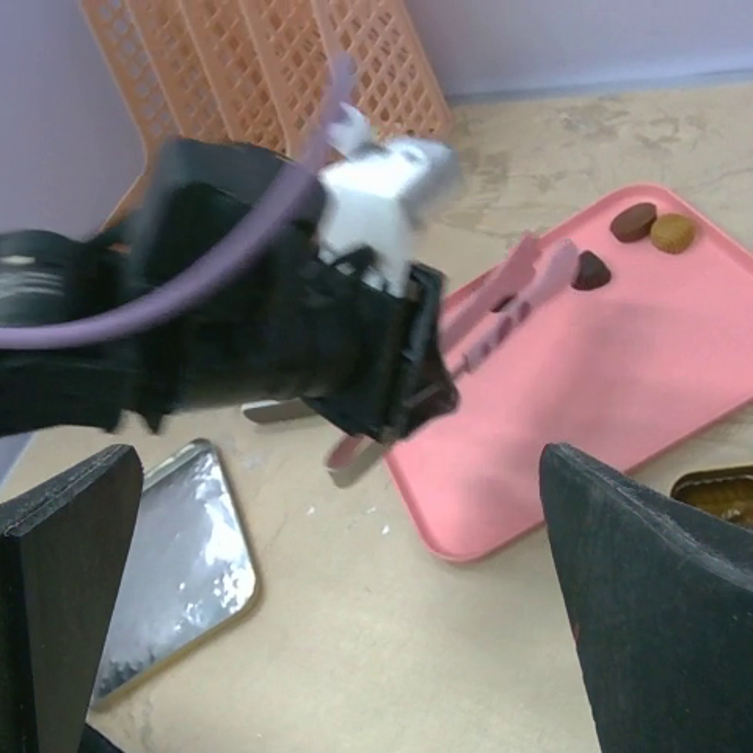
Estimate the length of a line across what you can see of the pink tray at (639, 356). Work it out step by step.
Physical size: about 30.8 cm
Edges: (389, 467), (752, 255)
Size in pixels = sqrt((752 - 389)^2 + (467 - 255)^2) = 420 px
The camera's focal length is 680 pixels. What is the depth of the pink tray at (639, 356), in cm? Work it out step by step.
Distance = focal length * physical size / size in pixels = 680 * 30.8 / 420 = 49.9 cm
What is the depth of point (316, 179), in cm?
26.7
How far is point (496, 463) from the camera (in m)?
0.502
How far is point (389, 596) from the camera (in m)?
0.487
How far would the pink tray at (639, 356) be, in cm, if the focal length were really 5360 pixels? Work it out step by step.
Distance = focal length * physical size / size in pixels = 5360 * 30.8 / 420 = 393.1 cm
